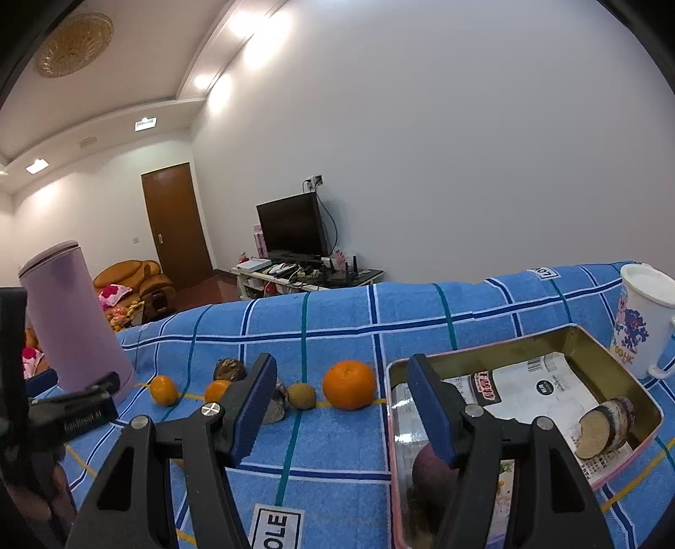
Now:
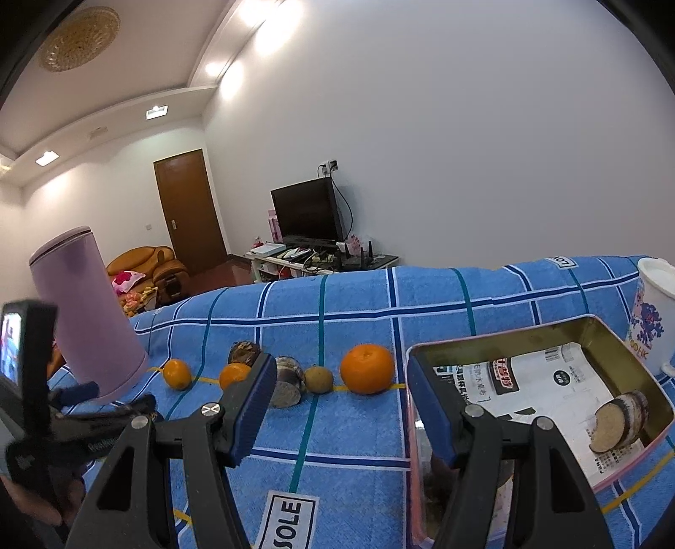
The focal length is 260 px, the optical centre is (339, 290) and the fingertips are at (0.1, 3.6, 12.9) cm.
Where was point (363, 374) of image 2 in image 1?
[345, 390]
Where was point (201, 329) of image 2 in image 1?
[186, 345]
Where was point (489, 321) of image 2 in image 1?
[470, 335]
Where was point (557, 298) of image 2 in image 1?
[538, 309]
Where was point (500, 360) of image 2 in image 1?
[482, 372]
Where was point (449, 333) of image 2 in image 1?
[430, 348]
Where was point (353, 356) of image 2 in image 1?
[335, 372]
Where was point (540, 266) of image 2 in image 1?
[522, 278]
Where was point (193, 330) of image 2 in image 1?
[179, 346]
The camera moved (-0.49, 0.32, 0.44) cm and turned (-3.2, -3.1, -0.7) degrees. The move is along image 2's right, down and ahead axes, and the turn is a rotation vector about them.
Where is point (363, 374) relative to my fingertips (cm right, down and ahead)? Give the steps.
Match in image 1: (345, 390)
Lens distortion: small
Corrected for the turn = (345, 390) rotated by (3.2, 3.1, 0.7) degrees = (358, 374)
Parallax in x = 358 − 363 = -5 px, too small to triangulate
Depth by eye ≈ 20.8 cm
Right of the camera ≈ 2.0 cm
Down from the camera ≈ 6.9 cm
Offset = (right, down, depth) − fingertips = (2.0, 6.9, 20.8) − (0.1, 3.6, 12.9) = (1.9, 3.3, 7.9) cm
Between the fingers? no
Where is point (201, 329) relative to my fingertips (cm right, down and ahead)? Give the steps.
Match in image 1: (186, 345)
Lens distortion: too large to triangulate
Depth by eye ≈ 30.8 cm
Right of the camera ≈ -18.4 cm
Down from the camera ≈ 5.1 cm
Offset = (right, down, depth) − fingertips = (-18.4, 5.1, 30.8) − (0.1, 3.6, 12.9) = (-18.5, 1.5, 17.9) cm
Between the fingers? no
